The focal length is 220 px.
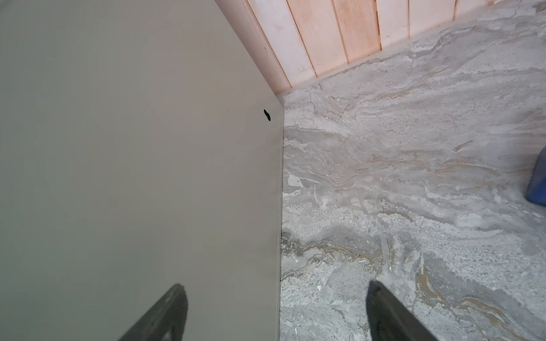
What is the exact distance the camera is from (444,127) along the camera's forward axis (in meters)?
0.308

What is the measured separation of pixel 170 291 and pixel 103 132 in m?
0.122

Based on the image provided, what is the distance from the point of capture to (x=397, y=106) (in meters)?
0.358

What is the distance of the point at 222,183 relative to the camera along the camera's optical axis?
0.834 ft

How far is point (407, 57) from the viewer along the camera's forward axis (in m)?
0.391

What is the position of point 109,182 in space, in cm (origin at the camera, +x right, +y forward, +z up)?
(-11.1, 14.9, -0.7)

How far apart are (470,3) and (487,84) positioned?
0.181m

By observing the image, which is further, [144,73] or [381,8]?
[381,8]

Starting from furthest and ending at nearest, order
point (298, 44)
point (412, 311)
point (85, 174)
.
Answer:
1. point (298, 44)
2. point (412, 311)
3. point (85, 174)

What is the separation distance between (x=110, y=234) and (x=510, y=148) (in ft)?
1.343

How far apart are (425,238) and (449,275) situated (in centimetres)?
4.1

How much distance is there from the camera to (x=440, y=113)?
1.051 ft

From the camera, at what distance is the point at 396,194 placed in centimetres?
30.0

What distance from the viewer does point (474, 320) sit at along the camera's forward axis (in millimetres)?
216

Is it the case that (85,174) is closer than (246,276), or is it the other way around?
(85,174)

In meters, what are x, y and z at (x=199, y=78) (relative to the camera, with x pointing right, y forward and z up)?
(-0.086, 0.256, 0.100)

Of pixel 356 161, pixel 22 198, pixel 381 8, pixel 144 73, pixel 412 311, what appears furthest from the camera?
pixel 381 8

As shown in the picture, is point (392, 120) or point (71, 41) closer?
point (71, 41)

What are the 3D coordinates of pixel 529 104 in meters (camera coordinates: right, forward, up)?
(0.314, 0.272, 0.075)

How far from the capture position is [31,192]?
0.115 metres

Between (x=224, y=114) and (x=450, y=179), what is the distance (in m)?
0.297

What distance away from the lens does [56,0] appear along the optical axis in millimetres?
143

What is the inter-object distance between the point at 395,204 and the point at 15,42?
1.213ft
